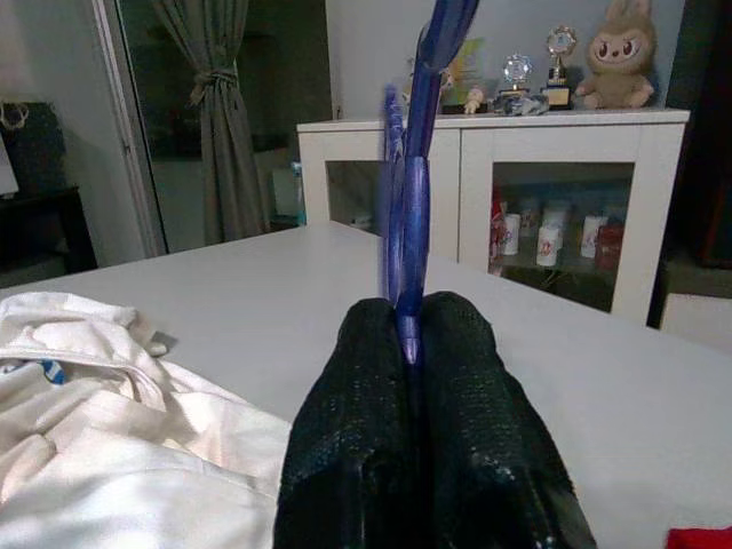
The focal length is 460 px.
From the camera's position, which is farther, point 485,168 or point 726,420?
point 485,168

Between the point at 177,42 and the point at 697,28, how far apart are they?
1.47m

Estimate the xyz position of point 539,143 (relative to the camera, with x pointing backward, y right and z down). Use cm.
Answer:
(-90.4, 34.2, -24.2)

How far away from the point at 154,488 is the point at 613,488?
0.26 meters

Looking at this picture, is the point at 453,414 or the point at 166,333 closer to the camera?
the point at 453,414

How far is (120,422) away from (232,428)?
6.6 cm

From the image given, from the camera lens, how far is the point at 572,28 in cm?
113.3

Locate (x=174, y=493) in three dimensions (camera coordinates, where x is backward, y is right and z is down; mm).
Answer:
(-210, -86, 103)

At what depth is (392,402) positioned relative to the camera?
6.7cm

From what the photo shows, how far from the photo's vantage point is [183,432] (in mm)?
303

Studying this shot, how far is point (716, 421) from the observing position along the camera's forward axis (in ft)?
1.11

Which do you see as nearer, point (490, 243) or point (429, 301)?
point (429, 301)

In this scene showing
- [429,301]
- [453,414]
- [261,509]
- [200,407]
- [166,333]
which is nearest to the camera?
[453,414]

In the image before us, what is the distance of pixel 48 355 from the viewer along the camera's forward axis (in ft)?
1.18

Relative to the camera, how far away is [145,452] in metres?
0.23

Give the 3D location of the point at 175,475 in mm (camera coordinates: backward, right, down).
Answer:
(-220, -90, 99)

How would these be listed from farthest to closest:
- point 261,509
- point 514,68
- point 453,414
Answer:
point 514,68 → point 261,509 → point 453,414

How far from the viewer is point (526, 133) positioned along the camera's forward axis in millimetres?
906

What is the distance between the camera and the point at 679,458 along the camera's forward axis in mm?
307

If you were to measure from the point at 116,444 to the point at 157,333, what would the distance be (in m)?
0.29

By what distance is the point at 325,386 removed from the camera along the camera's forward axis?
71 millimetres

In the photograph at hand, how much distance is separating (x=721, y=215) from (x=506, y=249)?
0.41 meters

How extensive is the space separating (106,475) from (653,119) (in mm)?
950
